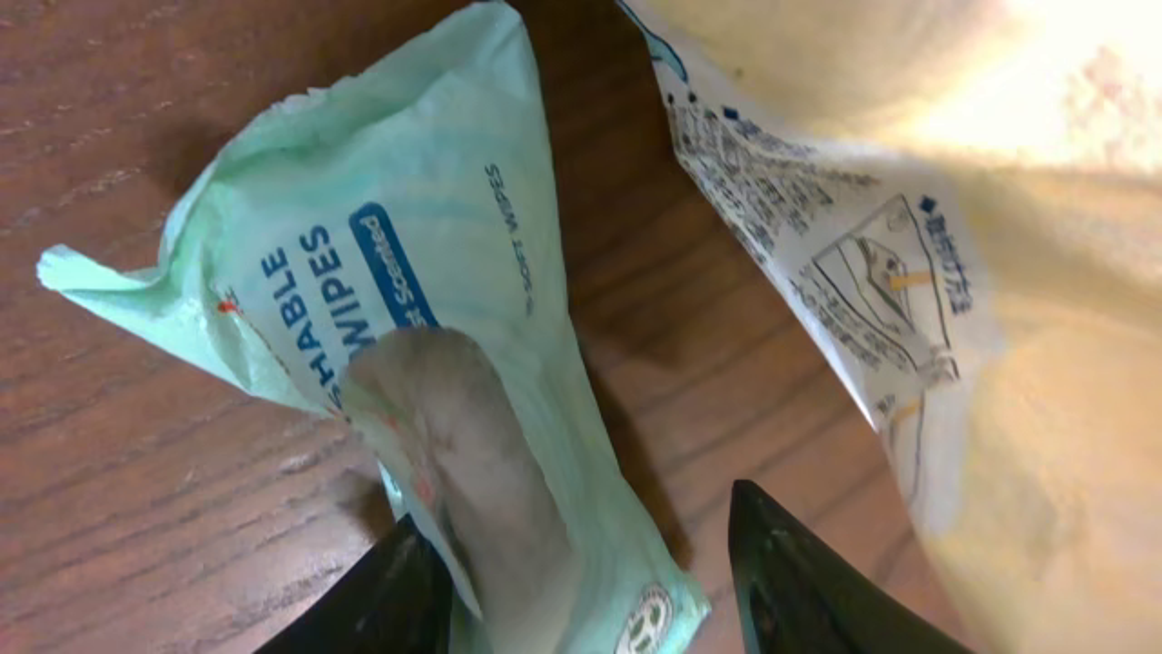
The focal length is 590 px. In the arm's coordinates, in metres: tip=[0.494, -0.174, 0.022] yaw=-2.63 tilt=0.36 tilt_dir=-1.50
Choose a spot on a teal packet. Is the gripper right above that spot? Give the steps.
Teal packet: at (304, 266)
Spot straight below the gripper: (554, 479)
Error right in the image ~ -0.040 m
Error up in the image ~ 0.044 m
Image right, in the arm's axes = (cos(yaw), sin(yaw)) = (cos(-2.63), sin(-2.63)) = (-0.872, -0.490)
Image up, in the arm's axes = (-sin(yaw), cos(yaw)) = (0.490, -0.872)
Move = error right * image right + error up * image up = -0.040 * (-0.872, -0.490) + 0.044 * (0.490, -0.872) = (0.056, -0.019) m
Target = tip + move = (0.494, -0.174) + (0.056, -0.019) = (0.550, -0.193) m
Length of the move = sqrt(0.056**2 + (-0.019)**2) = 0.059 m
Lined up (within 0.02 m)? 0.059 >= 0.02, so no
